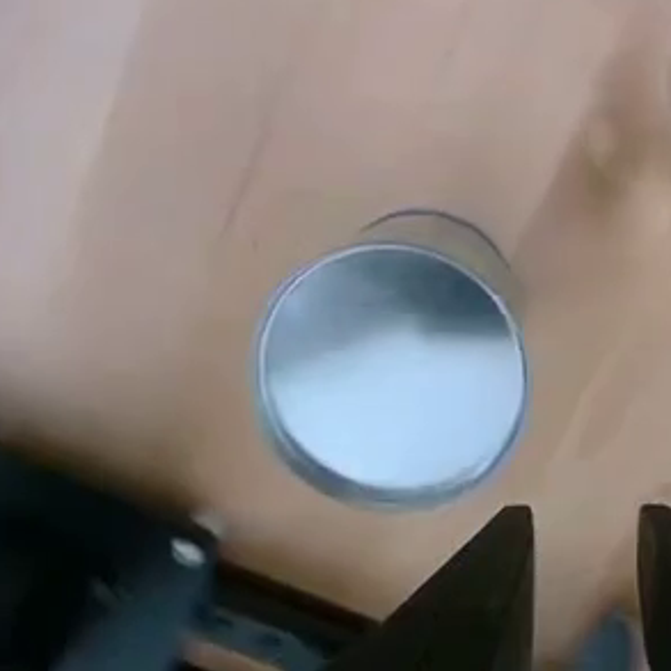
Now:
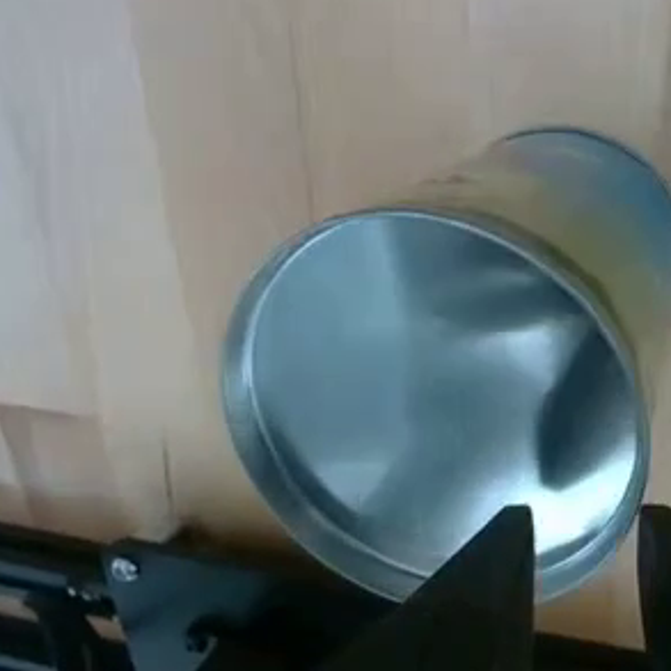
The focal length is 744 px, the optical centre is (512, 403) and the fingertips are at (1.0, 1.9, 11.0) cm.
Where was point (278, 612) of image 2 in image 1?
[28, 513]
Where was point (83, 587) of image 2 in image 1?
out of view
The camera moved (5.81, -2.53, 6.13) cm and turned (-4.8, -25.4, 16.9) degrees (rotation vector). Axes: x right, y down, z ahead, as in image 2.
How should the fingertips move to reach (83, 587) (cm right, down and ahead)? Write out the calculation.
Same point in image 1: out of view, so can't triangulate
Depth by eye ~ 27.5 cm
Right of the camera ~ -16.0 cm
Down from the camera ~ 6.9 cm
Offset = (right, down, depth) - fingertips = (-16.0, 6.9, 27.5) - (1.0, 1.9, 11.0) = (-17.0, 5.0, 16.5) cm
Between the fingers? no
